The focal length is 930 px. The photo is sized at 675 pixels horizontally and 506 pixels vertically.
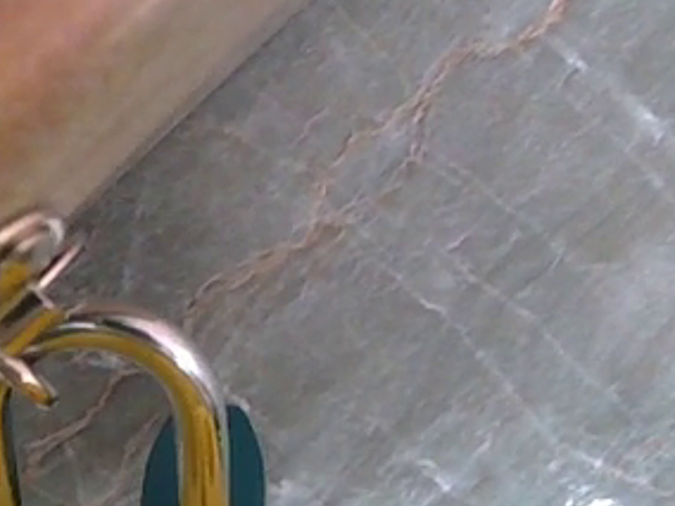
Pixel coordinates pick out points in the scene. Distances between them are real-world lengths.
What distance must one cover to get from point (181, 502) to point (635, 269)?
0.299ft

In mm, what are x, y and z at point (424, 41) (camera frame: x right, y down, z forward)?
(13, -32, 141)

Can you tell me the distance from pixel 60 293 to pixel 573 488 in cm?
8.2

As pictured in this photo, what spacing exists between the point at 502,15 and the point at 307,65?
31 millimetres

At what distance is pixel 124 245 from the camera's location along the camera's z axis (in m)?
0.129

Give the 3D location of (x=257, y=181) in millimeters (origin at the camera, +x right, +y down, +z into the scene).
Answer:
(-12, -10, 134)

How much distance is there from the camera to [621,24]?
149 mm

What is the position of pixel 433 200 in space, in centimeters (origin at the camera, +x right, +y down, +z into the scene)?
(1.4, -0.8, 14.1)

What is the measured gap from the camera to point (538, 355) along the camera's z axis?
0.473ft

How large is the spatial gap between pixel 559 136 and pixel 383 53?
1.18 inches

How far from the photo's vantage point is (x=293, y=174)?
13.5 cm

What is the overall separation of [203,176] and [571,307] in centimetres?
5.9

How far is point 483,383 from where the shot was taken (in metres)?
0.142

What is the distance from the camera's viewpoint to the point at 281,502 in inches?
5.29

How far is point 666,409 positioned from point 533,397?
2.2 cm

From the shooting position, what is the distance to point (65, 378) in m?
0.127

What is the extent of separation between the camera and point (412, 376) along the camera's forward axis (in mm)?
139

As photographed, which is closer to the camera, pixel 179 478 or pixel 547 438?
pixel 179 478

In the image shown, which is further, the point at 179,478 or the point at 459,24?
the point at 459,24

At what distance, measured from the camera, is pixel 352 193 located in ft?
0.451
